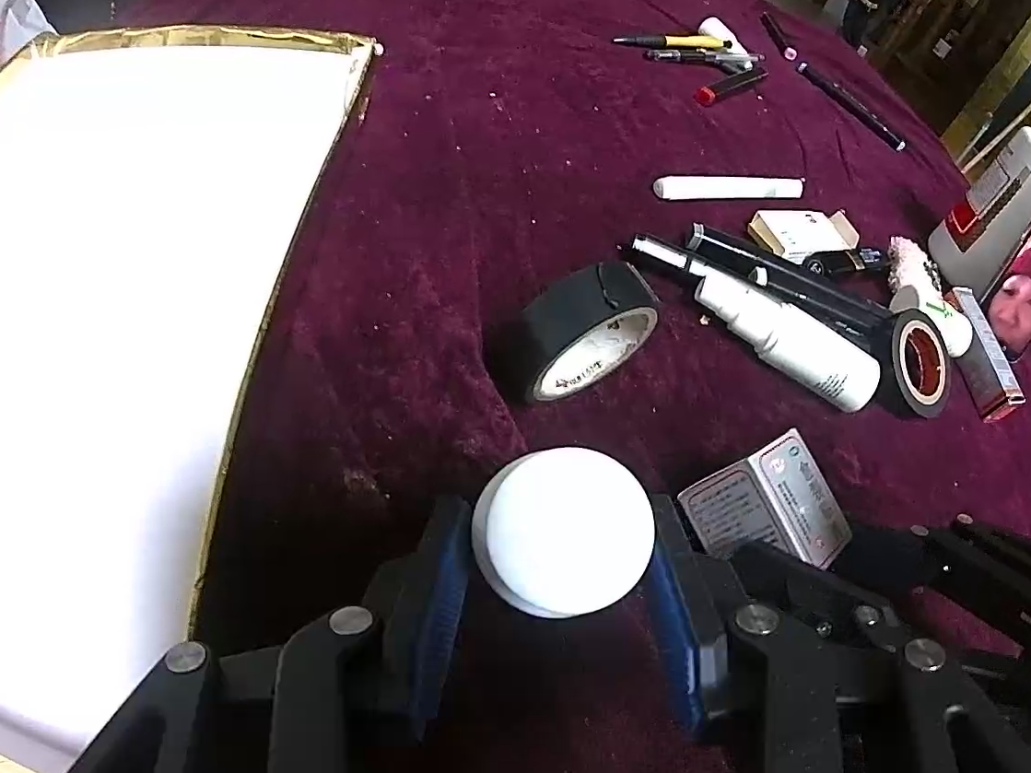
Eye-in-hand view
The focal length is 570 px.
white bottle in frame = Yes.
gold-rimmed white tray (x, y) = (88, 298)
